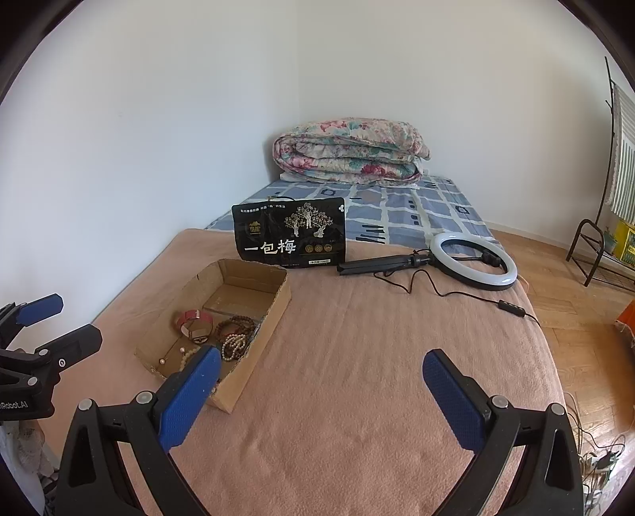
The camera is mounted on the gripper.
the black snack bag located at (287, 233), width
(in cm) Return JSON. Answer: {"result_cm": 14.3}
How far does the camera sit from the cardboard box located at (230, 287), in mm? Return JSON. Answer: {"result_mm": 479}
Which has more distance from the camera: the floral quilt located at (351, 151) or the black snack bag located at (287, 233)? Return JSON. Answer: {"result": "floral quilt"}
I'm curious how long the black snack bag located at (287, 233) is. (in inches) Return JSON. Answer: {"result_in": 9.2}
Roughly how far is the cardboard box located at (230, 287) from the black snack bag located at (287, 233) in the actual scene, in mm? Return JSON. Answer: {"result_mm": 164}
